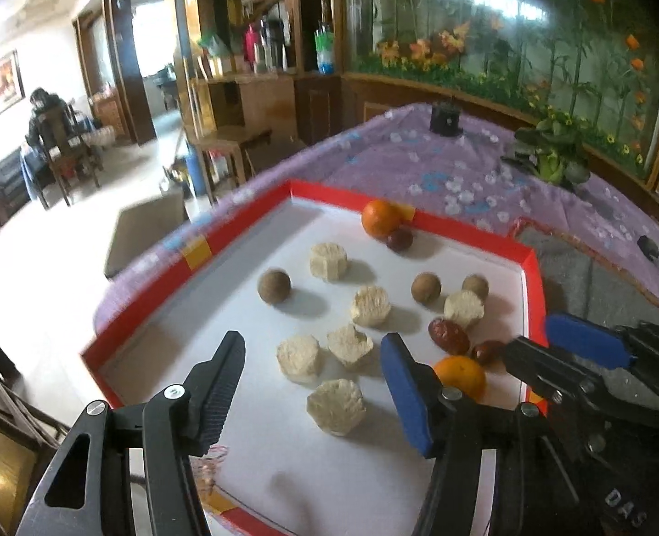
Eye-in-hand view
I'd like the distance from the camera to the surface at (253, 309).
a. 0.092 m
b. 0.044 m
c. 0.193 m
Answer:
c
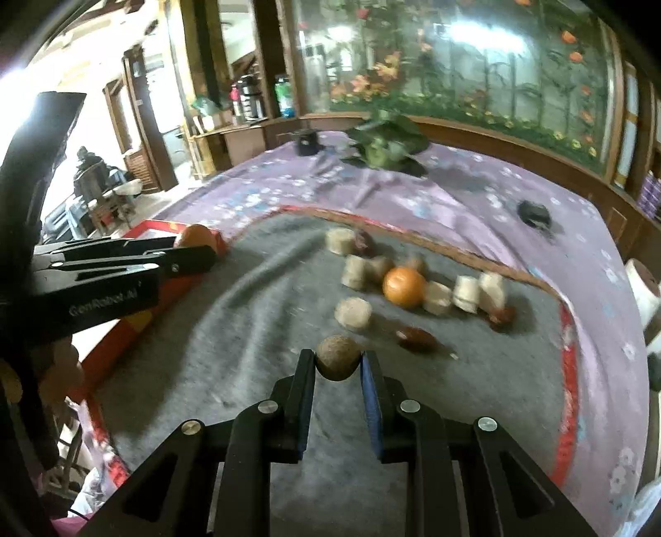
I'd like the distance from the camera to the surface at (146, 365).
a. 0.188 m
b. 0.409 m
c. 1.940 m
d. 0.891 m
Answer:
a
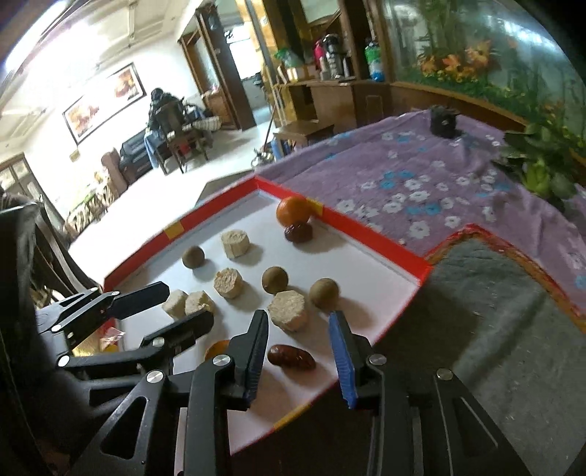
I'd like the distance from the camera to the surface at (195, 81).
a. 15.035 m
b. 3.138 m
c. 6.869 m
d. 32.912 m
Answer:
b
